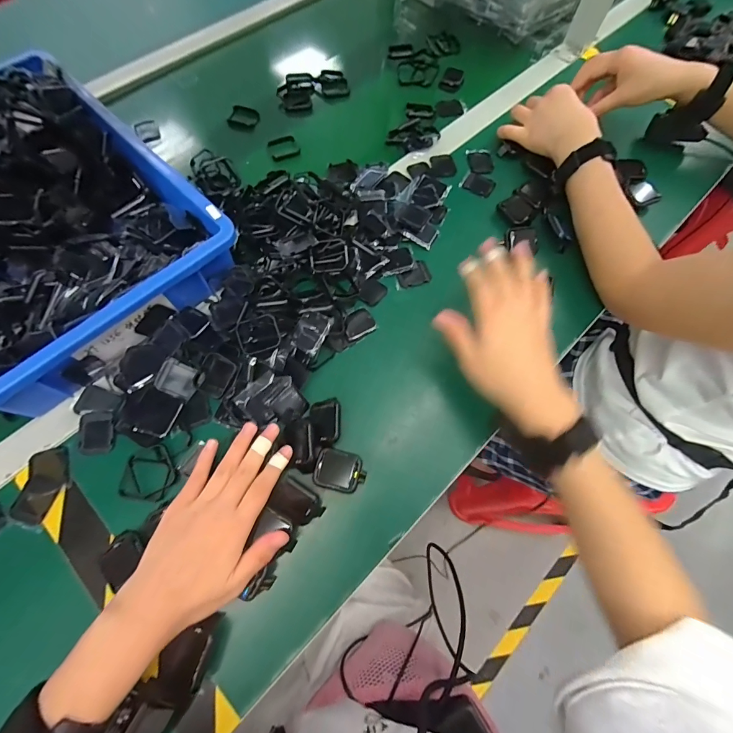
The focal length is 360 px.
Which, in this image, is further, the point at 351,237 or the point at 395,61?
the point at 395,61

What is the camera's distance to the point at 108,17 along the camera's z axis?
32.15 inches

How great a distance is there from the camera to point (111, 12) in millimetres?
816

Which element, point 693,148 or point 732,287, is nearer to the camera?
point 732,287

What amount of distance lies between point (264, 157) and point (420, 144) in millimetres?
227

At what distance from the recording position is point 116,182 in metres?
0.436

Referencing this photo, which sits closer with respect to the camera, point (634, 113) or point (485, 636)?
point (634, 113)

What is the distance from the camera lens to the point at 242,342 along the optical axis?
1.211 feet

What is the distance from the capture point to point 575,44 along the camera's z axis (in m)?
0.604

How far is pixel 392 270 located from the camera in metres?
0.436

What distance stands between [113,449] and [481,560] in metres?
0.980

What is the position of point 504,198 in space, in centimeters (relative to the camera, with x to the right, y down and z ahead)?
(18.7, -22.7, 48.6)

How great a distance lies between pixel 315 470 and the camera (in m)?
0.340

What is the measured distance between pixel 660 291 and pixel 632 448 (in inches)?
8.30

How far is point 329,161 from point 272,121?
0.125 metres

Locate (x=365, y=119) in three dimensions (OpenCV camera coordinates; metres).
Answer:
(-0.002, -0.383, 0.554)

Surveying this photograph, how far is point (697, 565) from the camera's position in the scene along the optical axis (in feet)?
4.021

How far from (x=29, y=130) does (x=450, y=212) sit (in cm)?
51.4

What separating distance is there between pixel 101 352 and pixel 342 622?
408 millimetres

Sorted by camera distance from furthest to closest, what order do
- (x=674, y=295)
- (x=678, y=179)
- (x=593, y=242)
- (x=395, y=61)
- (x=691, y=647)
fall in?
(x=395, y=61) → (x=678, y=179) → (x=593, y=242) → (x=674, y=295) → (x=691, y=647)

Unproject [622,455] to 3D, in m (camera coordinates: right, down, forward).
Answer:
(0.328, 0.114, 0.460)

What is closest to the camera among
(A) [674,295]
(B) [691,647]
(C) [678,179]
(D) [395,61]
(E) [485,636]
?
(B) [691,647]

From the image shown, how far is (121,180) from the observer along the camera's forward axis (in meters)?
0.440
